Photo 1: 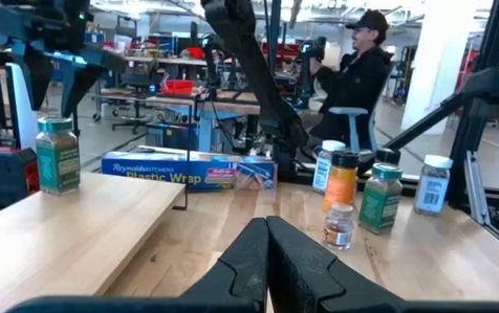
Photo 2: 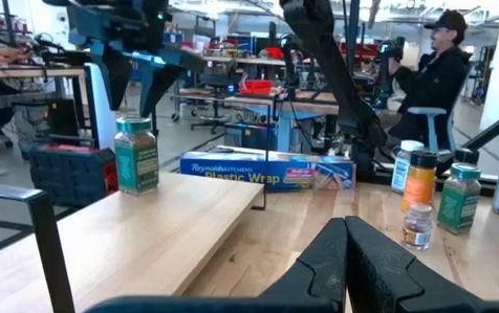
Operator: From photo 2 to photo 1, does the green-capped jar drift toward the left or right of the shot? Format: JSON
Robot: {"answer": "left"}
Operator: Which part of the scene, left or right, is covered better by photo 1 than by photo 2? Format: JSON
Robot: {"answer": "right"}
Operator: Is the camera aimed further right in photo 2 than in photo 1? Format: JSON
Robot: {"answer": "no"}
